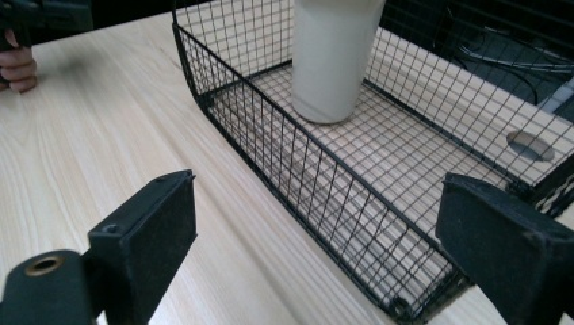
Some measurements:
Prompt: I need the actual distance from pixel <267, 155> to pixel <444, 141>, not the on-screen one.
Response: 20.2 centimeters

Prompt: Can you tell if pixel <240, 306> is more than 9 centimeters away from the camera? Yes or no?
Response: Yes

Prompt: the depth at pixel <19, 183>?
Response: 27.9 centimeters

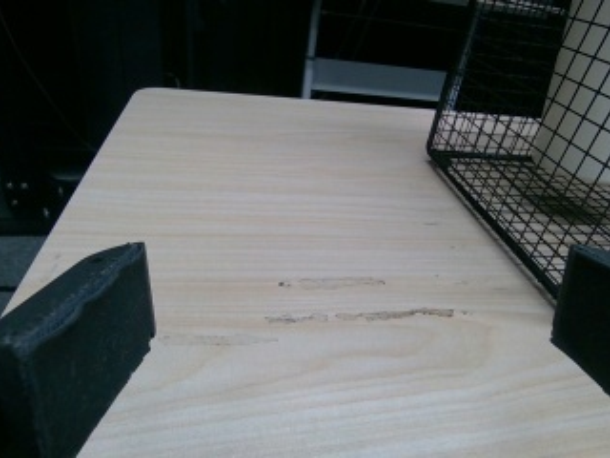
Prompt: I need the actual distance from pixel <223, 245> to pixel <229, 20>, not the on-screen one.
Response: 183.0 centimeters

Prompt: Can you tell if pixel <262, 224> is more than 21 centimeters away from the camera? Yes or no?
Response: Yes

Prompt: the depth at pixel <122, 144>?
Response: 33.4 centimeters

